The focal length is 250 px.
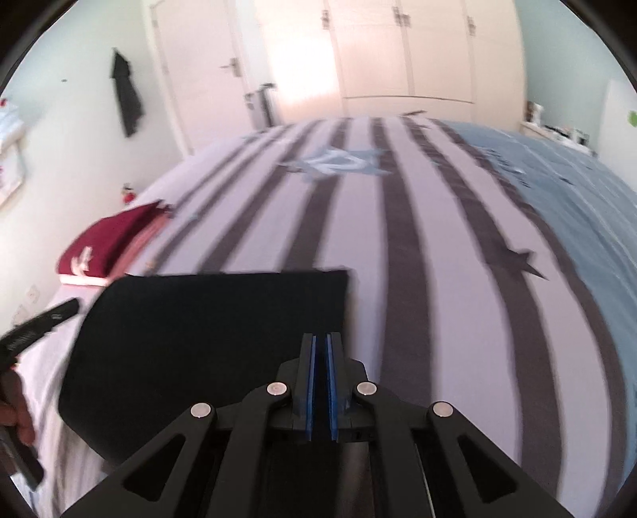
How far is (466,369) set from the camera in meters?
0.130

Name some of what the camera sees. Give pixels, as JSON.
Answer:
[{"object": "room door", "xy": [191, 80]}]

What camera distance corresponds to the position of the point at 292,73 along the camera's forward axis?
40.48 inches

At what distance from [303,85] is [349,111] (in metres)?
0.304

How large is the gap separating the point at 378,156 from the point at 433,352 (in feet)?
1.247

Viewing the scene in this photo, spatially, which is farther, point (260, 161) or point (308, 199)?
point (260, 161)

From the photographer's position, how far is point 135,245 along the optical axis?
0.995 ft

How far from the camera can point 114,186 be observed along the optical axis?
130.3 cm

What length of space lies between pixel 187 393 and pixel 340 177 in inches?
13.62

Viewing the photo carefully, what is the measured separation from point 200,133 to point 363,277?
7.737ft

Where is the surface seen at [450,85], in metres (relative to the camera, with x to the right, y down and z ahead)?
(0.720, -1.042, 0.899)

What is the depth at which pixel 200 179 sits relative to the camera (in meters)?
0.508

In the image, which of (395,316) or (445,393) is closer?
(445,393)

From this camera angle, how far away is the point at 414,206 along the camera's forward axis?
0.271 meters

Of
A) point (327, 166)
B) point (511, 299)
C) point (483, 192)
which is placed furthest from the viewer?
point (327, 166)

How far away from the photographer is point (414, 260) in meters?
0.208

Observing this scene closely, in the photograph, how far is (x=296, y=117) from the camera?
4.042ft

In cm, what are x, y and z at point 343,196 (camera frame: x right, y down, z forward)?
(3.4, -10.6, 31.5)
